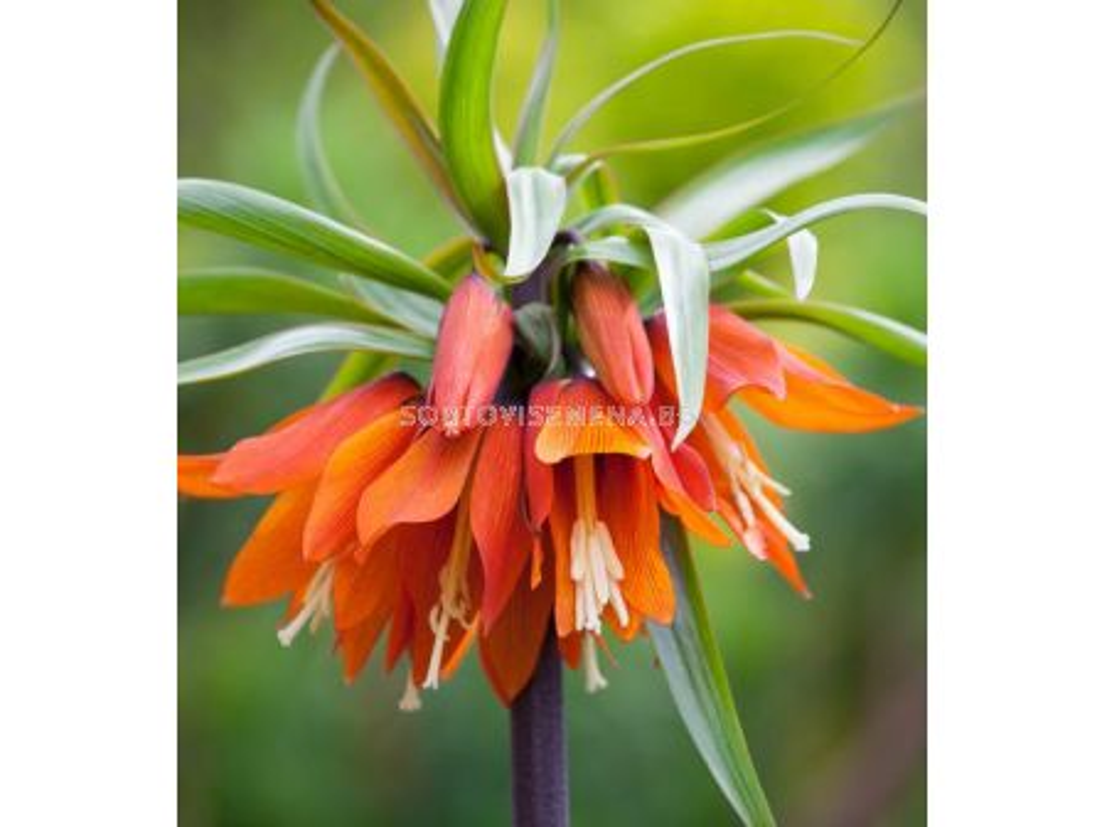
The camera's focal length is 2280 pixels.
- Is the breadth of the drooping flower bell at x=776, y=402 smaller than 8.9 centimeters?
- Yep.
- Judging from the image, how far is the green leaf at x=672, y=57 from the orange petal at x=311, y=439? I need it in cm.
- 10.5 centimeters.
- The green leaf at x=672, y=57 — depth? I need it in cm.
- 45.6 centimeters.
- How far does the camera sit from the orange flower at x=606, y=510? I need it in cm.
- 43.0 centimeters.
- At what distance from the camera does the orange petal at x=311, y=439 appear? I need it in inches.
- 17.3 inches.
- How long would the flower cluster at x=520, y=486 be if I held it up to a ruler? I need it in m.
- 0.132 meters.
